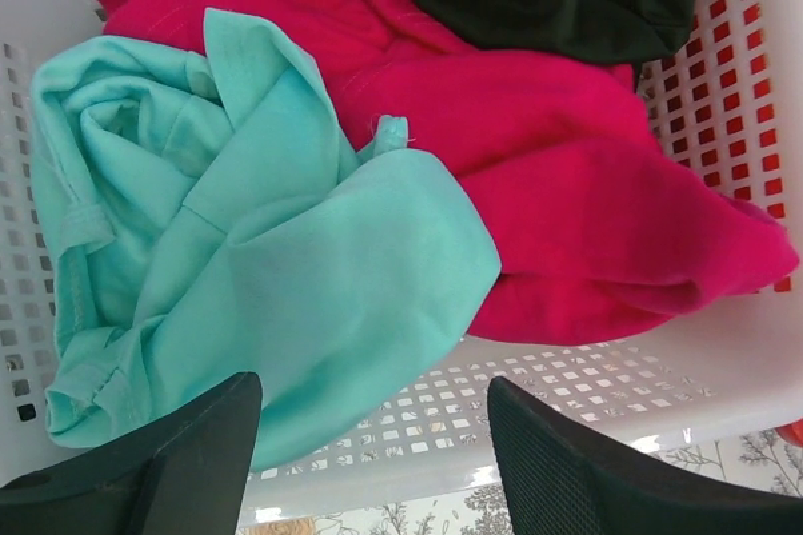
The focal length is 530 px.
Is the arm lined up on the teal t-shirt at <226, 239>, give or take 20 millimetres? no
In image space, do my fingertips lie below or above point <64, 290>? below
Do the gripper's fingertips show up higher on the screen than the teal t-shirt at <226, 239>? no
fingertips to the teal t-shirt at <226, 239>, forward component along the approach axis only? ~6.4 centimetres
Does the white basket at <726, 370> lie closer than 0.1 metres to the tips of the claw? no
